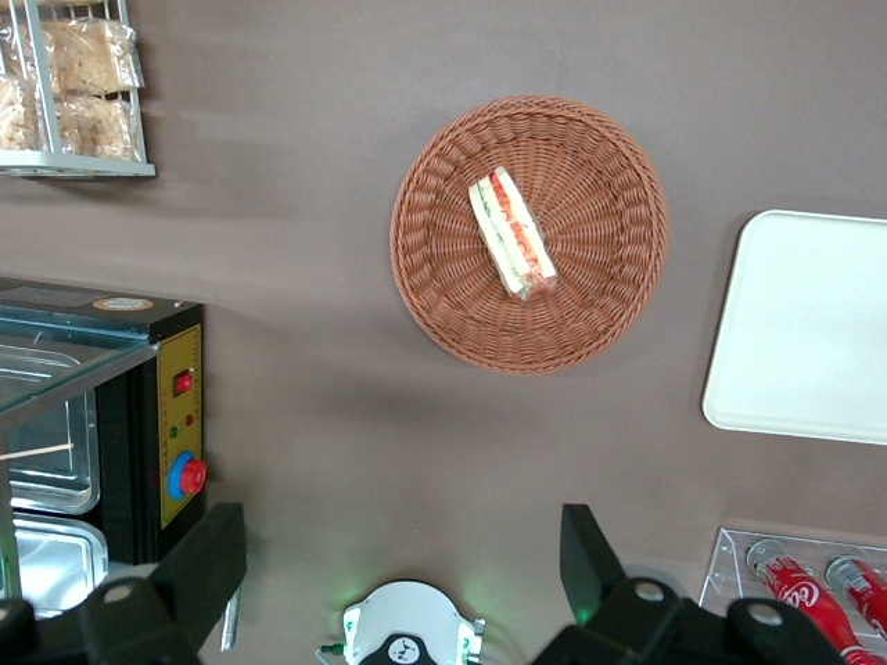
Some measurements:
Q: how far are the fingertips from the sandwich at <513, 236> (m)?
0.403 metres
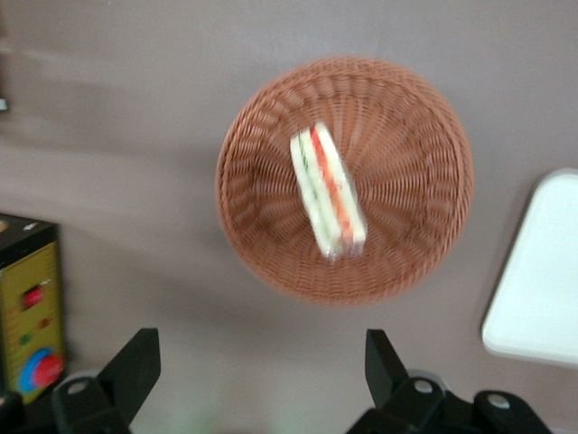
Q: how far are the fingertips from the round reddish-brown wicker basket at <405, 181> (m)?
0.328 metres
